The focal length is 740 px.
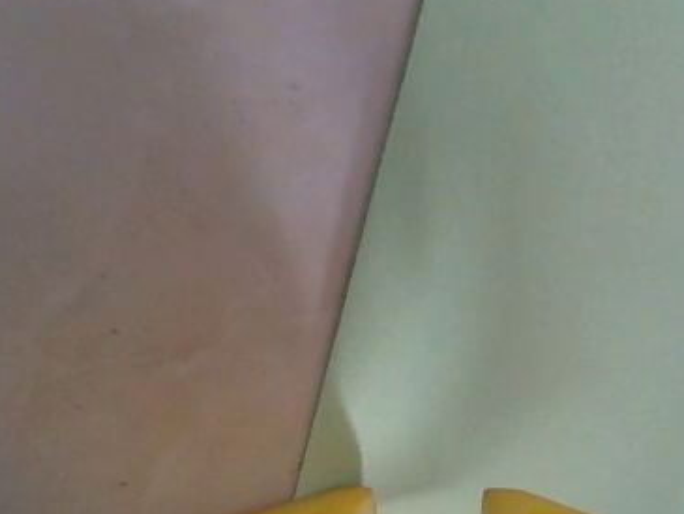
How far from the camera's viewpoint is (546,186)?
0.297ft

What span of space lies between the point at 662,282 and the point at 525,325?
29 millimetres

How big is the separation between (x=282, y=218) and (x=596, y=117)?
44 millimetres

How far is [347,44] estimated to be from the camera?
0.071 metres

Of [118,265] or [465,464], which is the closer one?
[118,265]

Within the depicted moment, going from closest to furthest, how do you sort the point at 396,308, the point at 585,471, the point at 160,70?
the point at 160,70 → the point at 396,308 → the point at 585,471

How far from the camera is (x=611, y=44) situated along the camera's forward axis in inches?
3.46

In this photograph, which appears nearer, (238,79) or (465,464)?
(238,79)

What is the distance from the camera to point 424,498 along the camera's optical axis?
9.9 centimetres

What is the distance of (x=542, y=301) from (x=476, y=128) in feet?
0.092

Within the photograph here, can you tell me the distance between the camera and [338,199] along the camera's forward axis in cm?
7.6

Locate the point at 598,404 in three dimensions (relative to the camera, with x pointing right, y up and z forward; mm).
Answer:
(40, -23, 112)

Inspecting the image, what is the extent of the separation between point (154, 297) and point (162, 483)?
21 mm

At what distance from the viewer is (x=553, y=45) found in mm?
84

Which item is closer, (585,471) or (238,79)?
(238,79)

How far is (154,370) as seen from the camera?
0.238 ft

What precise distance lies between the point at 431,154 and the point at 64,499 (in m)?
0.050

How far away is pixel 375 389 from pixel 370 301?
12mm

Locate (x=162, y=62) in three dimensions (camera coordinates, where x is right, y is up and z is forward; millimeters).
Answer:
(-15, 16, 63)

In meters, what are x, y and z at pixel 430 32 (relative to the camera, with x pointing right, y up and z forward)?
(0.009, 0.023, 0.075)

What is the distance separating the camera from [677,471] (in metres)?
0.133

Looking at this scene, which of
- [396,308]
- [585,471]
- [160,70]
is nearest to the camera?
[160,70]

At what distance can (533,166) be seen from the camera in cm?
8.8
